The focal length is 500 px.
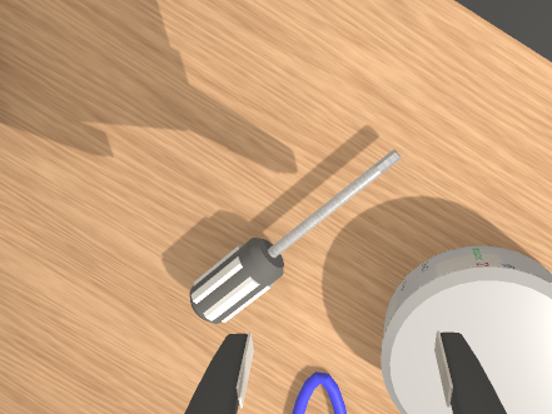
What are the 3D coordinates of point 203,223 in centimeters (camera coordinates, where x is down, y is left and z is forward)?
(0.8, 3.3, 24.5)

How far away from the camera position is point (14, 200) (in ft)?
0.881

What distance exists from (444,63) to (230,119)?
9.5 cm

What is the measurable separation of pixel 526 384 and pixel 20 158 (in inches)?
9.91

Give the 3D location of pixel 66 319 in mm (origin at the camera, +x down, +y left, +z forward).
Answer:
(60, 109, 278)

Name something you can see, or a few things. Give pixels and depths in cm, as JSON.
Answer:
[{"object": "screwdriver", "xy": [264, 259], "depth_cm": 21.9}, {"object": "can", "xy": [503, 334], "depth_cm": 18.4}]

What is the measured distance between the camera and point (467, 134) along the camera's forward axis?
20.4 cm

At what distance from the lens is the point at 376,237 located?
0.224 metres

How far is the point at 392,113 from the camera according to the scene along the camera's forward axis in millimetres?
210

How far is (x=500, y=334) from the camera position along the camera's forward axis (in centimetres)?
18.4

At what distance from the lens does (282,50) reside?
0.216m

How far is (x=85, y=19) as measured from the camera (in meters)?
0.236

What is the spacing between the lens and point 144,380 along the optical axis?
276mm
